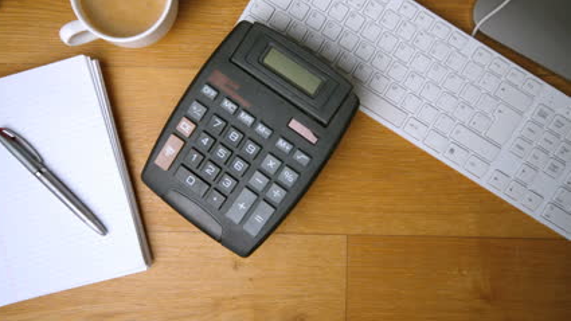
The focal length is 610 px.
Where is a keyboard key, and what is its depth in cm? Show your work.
Pixel: (382, 108)
Opposite edges: (358, 92), (403, 121)
Apparent size = sqrt((403 - 358)**2 + (121 - 92)**2) = 54 px
True size ~ 5.1 cm
Distance from the camera = focal length * true size / apparent size = 610 * 5.1 / 54 = 57.6 cm
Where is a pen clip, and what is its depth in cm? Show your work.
Pixel: (22, 143)
Opposite edges: (0, 128), (42, 160)
Apparent size = sqrt((42 - 0)**2 + (160 - 128)**2) = 53 px
True size ~ 5.0 cm
Distance from the camera = focal length * true size / apparent size = 610 * 5.0 / 53 = 57.5 cm
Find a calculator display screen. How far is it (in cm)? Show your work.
Pixel: (292, 71)
Opposite edges: (266, 54), (317, 89)
Apparent size = sqrt((317 - 266)**2 + (89 - 54)**2) = 62 px
True size ~ 5.4 cm
Distance from the camera = focal length * true size / apparent size = 610 * 5.4 / 62 = 53.1 cm
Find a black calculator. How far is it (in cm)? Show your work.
Pixel: (250, 137)
Opposite edges: (194, 223), (306, 49)
Apparent size = sqrt((306 - 194)**2 + (223 - 49)**2) = 207 px
True size ~ 18.4 cm
Distance from the camera = focal length * true size / apparent size = 610 * 18.4 / 207 = 54.2 cm
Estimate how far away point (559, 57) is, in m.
0.561
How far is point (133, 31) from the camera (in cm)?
54.8
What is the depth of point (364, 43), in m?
0.568
